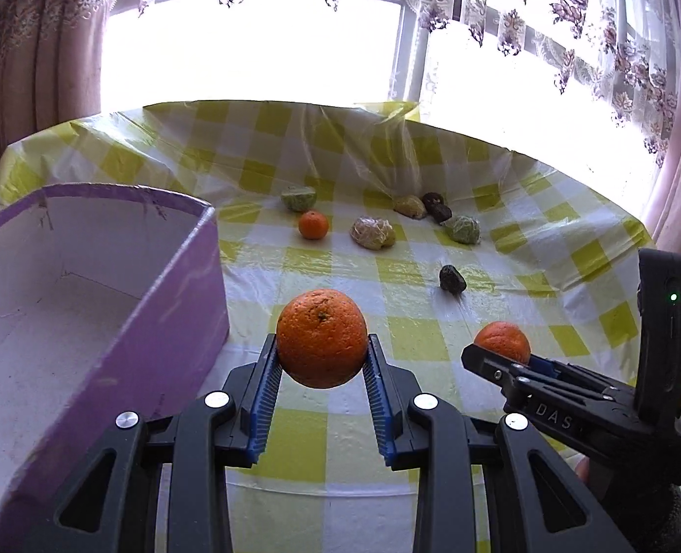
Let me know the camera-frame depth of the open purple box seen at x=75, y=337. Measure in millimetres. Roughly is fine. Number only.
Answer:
204
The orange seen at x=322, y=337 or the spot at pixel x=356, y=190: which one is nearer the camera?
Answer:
orange seen at x=322, y=337
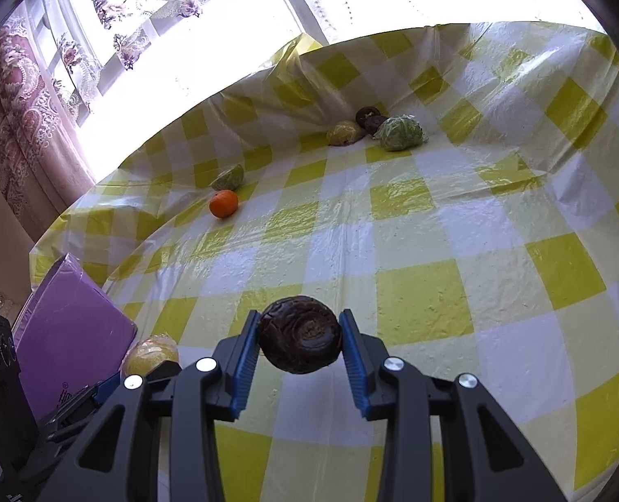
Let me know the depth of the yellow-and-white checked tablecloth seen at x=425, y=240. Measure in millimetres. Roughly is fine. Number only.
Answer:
172
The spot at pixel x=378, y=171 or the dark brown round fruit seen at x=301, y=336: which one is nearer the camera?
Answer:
dark brown round fruit seen at x=301, y=336
